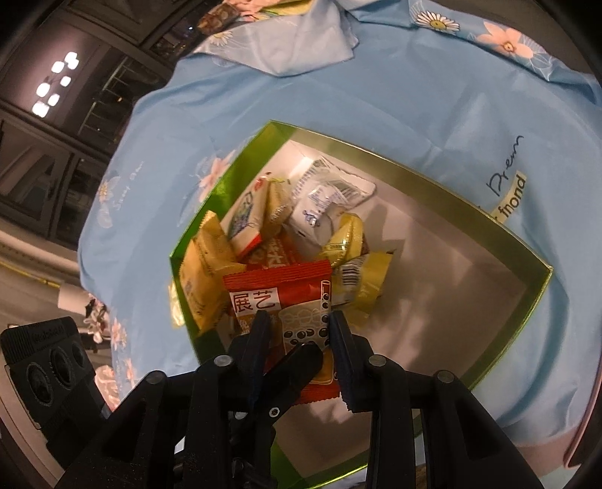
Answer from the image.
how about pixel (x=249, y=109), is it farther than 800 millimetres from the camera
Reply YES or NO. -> NO
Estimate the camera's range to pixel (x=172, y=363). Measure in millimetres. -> About 315 millimetres
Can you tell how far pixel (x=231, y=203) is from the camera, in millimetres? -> About 254 millimetres
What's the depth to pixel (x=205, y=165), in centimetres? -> About 42.9 centimetres
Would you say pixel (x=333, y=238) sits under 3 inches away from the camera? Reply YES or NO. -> NO
